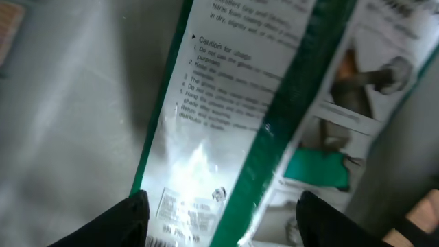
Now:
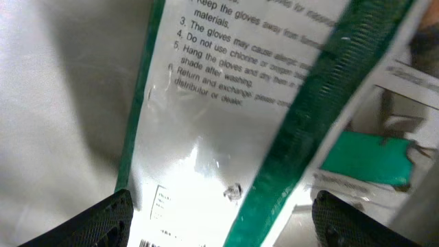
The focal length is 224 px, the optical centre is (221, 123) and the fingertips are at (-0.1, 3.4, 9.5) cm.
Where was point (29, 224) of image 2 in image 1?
[57, 227]
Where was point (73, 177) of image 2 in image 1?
[96, 190]
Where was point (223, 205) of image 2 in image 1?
[212, 205]
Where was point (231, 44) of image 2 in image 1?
[216, 91]
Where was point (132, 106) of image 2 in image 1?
[148, 132]
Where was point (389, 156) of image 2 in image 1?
[331, 165]
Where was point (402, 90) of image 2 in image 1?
[332, 119]
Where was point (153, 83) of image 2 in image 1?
[165, 115]
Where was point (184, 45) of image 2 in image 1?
[186, 91]
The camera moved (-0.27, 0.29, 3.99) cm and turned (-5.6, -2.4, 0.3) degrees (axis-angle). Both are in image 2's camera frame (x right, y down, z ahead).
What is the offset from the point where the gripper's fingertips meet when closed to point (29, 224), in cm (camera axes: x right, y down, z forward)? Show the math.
In image 1: (57, 227)
Lens distortion: small
Corrected for the turn = (57, 227) rotated by (5.6, 2.4, -0.3) degrees = (77, 200)
Parallax in x = 77 - 29 = 48 px
Pixels from centre = 77 - 221 = -144 px
Depth = (focal length * move right - pixels from centre * move ahead) / parallax = (224 * (-0.27) - (-144) * 3.99) / 48 = (-60.48 - (-574.56)) / 48 = 514.08 / 48 = 10.7 cm
Right of the camera = (x - centre x) * depth / focal length = (29 - 221) * 10.7 / 224 = -9.2 cm
Down from the camera = (y - centre y) * depth / focal length = (224 - 123) * 10.7 / 224 = 4.8 cm
From the fingertips = (right, down, depth) - fingertips = (-9.2, 4.8, 10.7) - (-0.1, 3.4, 9.5) = (-9.1, 1.4, 1.2) cm
Between the fingers? no
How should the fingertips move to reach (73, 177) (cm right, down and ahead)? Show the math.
In image 1: (96, 190)
Lens distortion: small
Corrected for the turn = (96, 190) rotated by (5.6, 2.4, -0.3) degrees = (111, 166)
Parallax in x = 111 - 73 = 38 px
Pixels from centre = 111 - 221 = -110 px
Depth = (focal length * move right - pixels from centre * move ahead) / parallax = (224 * (-0.27) - (-110) * 3.99) / 38 = (-60.48 - (-438.9)) / 38 = 378.42 / 38 = 10.0 cm
Right of the camera = (x - centre x) * depth / focal length = (73 - 221) * 10.0 / 224 = -6.6 cm
Down from the camera = (y - centre y) * depth / focal length = (177 - 123) * 10.0 / 224 = 2.4 cm
From the fingertips = (right, down, depth) - fingertips = (-6.6, 2.4, 10.0) - (-0.1, 3.4, 9.5) = (-6.5, -1.0, 0.5) cm
Between the fingers? no
